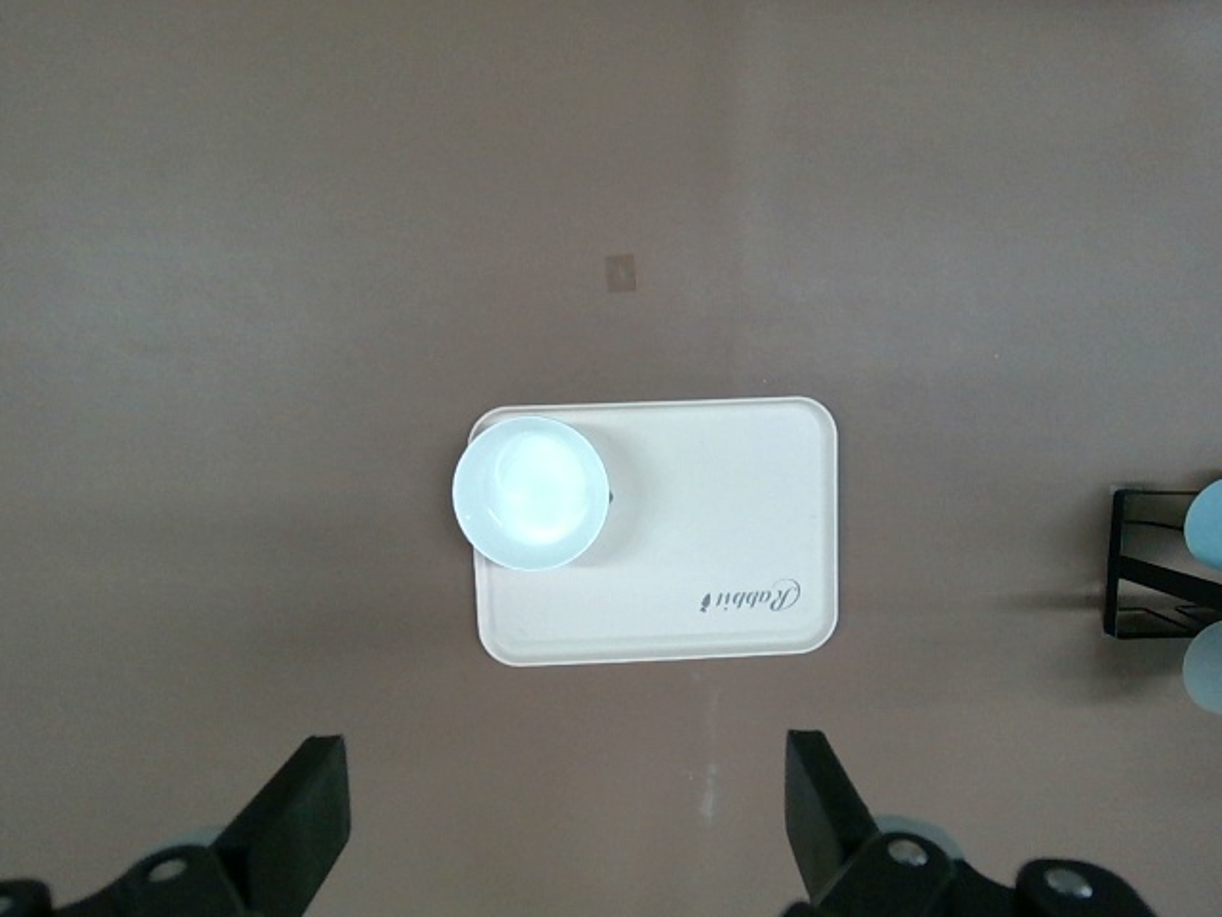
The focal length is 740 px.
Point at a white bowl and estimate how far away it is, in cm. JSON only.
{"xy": [531, 491], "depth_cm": 59.8}
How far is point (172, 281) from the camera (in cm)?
59.1
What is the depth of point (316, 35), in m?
0.576
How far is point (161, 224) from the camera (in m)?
0.586
